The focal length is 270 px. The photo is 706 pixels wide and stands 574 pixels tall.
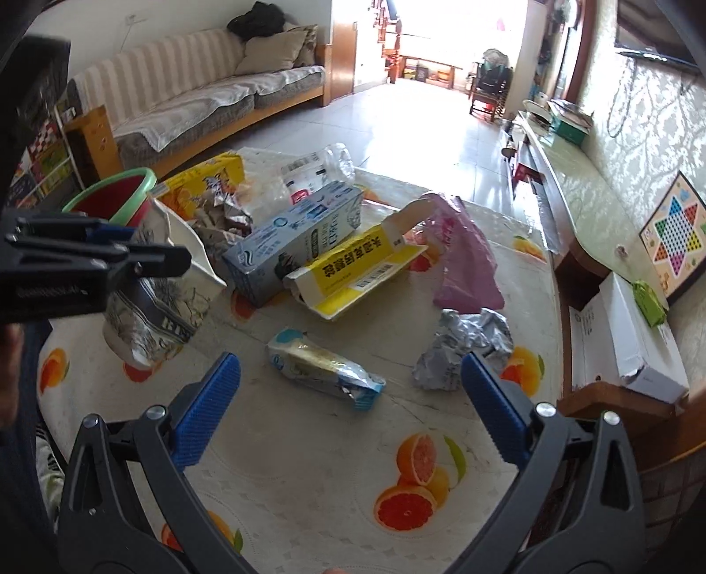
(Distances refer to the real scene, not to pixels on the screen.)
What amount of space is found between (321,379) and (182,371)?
0.393 feet

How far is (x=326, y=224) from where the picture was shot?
24.6 cm

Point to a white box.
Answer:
[636, 345]

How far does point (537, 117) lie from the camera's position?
1138mm

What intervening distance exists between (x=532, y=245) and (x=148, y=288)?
411 millimetres

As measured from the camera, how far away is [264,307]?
9.04 inches

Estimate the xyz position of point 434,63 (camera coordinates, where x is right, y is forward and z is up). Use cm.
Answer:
(137.9, 328.7, 351.4)

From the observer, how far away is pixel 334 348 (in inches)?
8.27

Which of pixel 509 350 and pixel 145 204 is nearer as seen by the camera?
pixel 509 350

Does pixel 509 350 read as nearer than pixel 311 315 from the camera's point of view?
Yes

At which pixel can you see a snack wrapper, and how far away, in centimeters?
(322,371), 16.9 centimeters

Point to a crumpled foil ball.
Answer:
(463, 349)

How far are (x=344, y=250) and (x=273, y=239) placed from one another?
6.0 cm

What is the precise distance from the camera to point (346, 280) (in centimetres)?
22.4

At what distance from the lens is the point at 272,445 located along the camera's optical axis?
15.7cm

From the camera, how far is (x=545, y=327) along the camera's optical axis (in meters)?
0.226

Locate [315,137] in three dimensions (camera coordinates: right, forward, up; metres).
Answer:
(-0.220, 1.523, 0.865)

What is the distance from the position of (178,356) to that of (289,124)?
6.234ft

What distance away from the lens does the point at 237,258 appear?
0.664 ft

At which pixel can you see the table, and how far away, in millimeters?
(308,464), 151 millimeters

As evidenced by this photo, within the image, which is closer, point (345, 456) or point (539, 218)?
point (345, 456)
